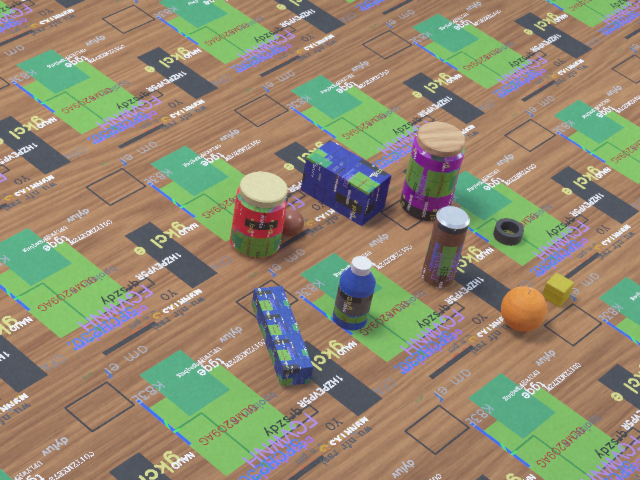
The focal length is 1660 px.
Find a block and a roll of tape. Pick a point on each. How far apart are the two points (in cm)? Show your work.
Block: at (557, 289), depth ~ 264.3 cm
Roll of tape: at (505, 236), depth ~ 274.7 cm
Difference across the image ~ 11.1 cm
Depth difference = 274.7 - 264.3 = 10.4 cm
Total distance = sqrt(difference across the image**2 + depth difference**2) = sqrt(11.1**2 + 10.4**2) = 15.2 cm
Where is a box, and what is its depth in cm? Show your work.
Position in the image: (282, 336)
Opposite edges: (265, 341), (298, 329)
Apparent span = sqrt((298 - 265)**2 + (341 - 329)**2) = 35 px
True span ~ 5.2 cm
Depth = focal length * true span / apparent span = 1660 * 5.2 / 35 = 246.6 cm
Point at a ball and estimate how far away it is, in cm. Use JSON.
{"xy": [293, 223], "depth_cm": 266.5}
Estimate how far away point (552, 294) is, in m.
2.654
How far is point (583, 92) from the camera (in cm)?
312.9
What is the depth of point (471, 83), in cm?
309.7
